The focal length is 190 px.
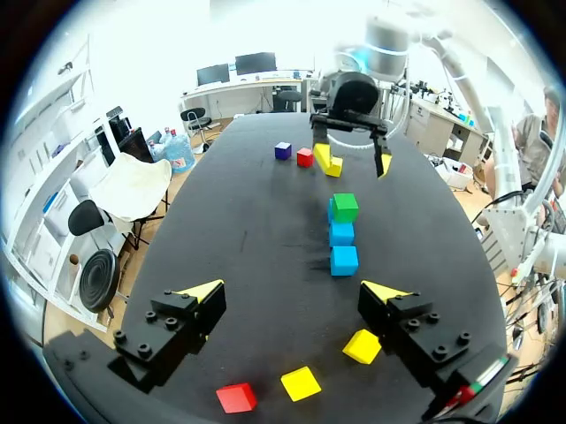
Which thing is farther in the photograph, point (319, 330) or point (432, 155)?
point (432, 155)

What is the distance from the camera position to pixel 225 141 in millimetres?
526

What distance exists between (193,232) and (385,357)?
0.346m

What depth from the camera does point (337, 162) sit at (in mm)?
369

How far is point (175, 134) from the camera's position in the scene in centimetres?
157.0

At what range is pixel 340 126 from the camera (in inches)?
10.92

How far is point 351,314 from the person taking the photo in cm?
20.2

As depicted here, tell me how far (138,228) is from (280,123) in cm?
139.5

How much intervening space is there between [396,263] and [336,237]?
108 mm

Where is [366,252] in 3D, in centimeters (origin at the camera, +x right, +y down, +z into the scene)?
(11.3, 5.5, 26.2)

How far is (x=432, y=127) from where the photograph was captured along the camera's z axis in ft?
4.466

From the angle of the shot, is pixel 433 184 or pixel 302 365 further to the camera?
pixel 433 184

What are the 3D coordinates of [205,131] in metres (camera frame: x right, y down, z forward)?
(-1.402, -1.387, 2.583)

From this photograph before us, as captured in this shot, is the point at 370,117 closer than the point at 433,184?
Yes

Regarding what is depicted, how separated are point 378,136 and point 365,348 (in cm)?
31.1

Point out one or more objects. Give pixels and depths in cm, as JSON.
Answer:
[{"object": "purple cube", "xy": [281, 150], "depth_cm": 41.6}]

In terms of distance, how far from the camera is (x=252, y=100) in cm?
269.7

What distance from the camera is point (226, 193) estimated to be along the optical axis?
357 millimetres
